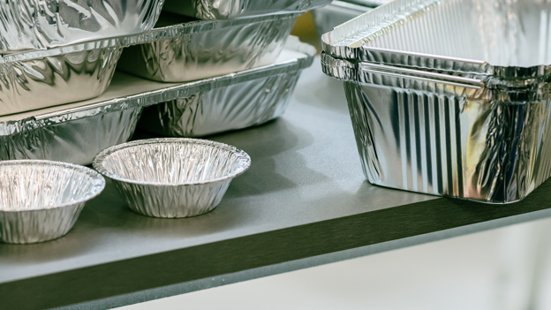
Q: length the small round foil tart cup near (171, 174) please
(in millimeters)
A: Probably 73mm.
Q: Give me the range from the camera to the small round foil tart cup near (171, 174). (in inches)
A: It's roughly 28.0in from the lens.
